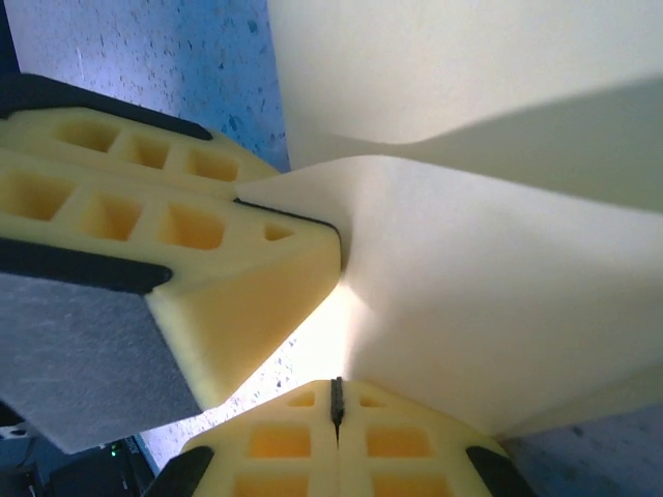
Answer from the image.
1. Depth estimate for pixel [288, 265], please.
Roughly 71 mm.
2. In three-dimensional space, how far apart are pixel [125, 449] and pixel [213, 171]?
Roughly 391 mm.
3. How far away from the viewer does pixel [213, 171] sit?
Roughly 87 mm.
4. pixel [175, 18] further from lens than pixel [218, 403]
Yep.
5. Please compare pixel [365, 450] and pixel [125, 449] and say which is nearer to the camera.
Pixel [365, 450].
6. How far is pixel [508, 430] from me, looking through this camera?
Roughly 67 mm.
